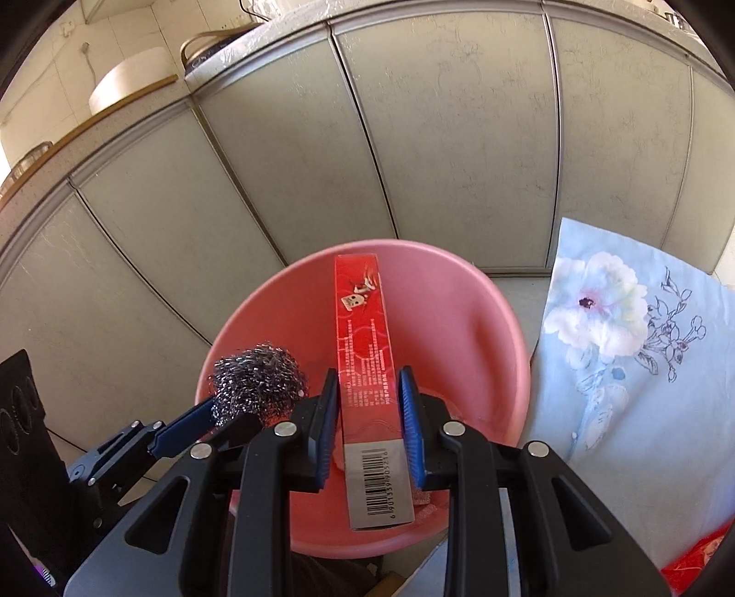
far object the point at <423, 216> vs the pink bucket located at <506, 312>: the point at <423, 216>
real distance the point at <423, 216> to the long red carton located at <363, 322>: 57 cm
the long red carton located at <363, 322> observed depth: 14 cm
